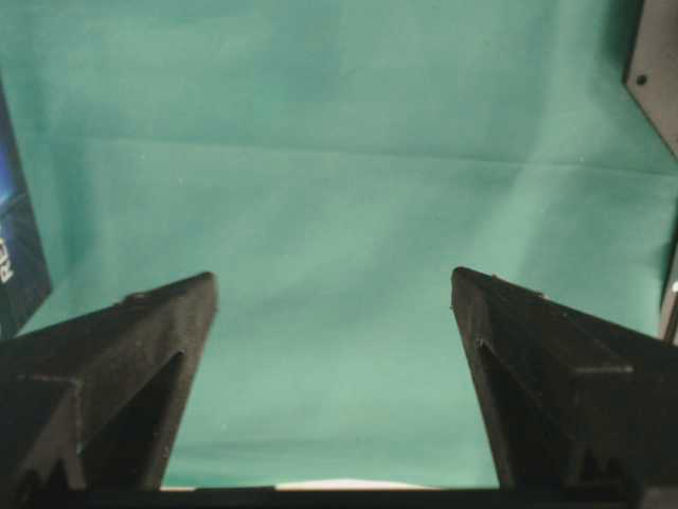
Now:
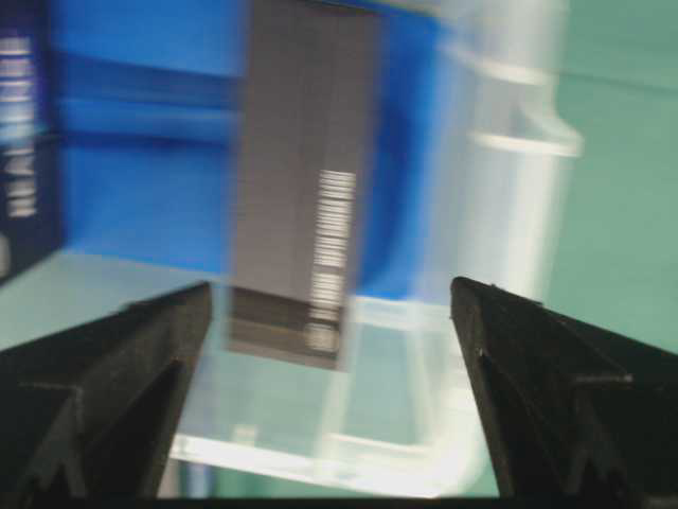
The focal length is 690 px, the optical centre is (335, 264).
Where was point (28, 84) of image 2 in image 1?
out of view
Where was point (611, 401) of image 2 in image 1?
on the gripper
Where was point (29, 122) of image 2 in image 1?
out of view
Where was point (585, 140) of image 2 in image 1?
out of view
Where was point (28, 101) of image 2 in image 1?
out of view
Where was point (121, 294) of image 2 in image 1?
out of view
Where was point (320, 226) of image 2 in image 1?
out of view
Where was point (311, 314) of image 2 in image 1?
out of view
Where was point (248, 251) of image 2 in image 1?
out of view
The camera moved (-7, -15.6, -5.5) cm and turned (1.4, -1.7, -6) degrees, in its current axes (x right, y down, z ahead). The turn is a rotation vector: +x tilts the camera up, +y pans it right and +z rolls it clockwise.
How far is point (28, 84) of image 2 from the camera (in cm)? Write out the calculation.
Same point in image 1: out of view, so can't triangulate
Depth by eye: about 33.7 cm
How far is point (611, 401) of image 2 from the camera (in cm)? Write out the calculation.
Same point in image 1: it moves with the camera, so can't triangulate
Depth by eye: about 8.6 cm
